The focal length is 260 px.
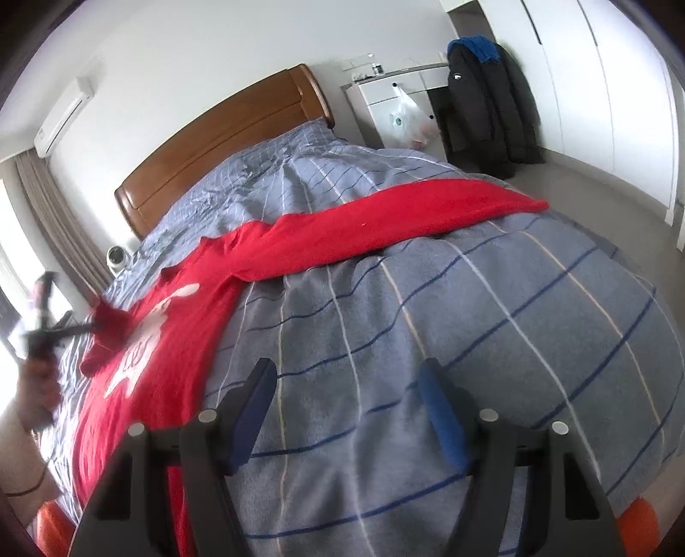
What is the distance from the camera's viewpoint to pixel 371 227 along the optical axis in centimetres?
23.7

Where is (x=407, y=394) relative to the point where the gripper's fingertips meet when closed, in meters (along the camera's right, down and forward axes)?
(0.029, 0.013, -0.009)

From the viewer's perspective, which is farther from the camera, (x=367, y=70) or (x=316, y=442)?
(x=367, y=70)

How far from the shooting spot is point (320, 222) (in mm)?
303

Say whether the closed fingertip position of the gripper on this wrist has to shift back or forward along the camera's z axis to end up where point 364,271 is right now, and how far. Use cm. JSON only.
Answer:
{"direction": "forward", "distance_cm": 7.4}

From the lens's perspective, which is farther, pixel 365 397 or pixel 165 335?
pixel 165 335

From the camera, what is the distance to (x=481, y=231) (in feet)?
0.551

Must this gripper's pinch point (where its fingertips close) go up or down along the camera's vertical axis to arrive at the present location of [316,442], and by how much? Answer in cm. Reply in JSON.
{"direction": "down", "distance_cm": 4.5}

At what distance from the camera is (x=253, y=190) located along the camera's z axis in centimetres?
81.4

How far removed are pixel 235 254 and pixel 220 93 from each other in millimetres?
1775

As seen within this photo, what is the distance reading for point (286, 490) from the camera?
107 mm

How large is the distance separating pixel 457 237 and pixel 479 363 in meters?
0.103

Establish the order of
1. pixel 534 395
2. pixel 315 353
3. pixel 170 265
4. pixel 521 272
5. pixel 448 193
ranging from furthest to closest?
pixel 170 265 → pixel 448 193 → pixel 315 353 → pixel 521 272 → pixel 534 395

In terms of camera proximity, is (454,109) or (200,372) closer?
(200,372)

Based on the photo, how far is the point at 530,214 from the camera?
157 mm

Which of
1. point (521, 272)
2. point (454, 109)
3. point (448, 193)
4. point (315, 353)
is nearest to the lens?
point (521, 272)

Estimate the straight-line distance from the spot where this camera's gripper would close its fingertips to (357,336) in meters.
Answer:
0.044

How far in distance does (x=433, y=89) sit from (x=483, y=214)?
1.650 m

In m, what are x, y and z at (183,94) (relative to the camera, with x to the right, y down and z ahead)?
(-1.173, -1.430, 1.206)

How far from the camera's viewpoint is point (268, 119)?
4.687ft

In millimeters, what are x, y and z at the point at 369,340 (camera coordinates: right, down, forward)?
(15, 31, 165)

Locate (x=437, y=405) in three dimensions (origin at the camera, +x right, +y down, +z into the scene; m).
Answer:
(0.033, 0.040, 0.084)

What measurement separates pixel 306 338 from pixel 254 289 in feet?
0.357

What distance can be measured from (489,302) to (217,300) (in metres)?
0.268

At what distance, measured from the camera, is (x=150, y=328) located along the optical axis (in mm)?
309

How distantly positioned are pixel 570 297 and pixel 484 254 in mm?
64

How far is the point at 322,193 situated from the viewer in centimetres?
40.0
